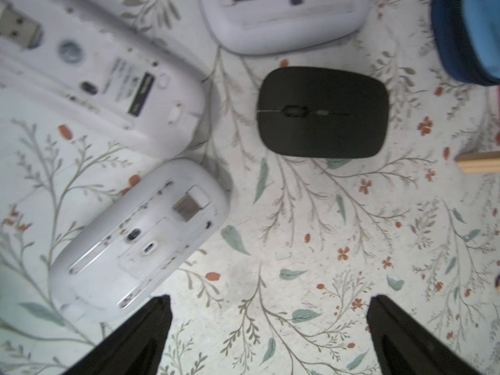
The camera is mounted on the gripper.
If the image were flipped left-to-right, on which side of the half-seen mouse at pixel (x=282, y=25) would the upturned mouse at pixel (x=139, y=240) be, right or left?
Right

Scanning this photo from bottom to top, which of the black mouse at pixel (x=322, y=111) or the half-seen mouse at pixel (x=282, y=25) do you reach last?
The half-seen mouse

To decrease the gap between the half-seen mouse at pixel (x=282, y=25) and the upturned mouse at pixel (x=139, y=240) by moving only the half-seen mouse at pixel (x=282, y=25), do I sweep it right or left in the image?
Left

In a coordinate system for this image where y increases upward, would the half-seen mouse at pixel (x=282, y=25) get a lower y value than the black mouse at pixel (x=322, y=111)?
No

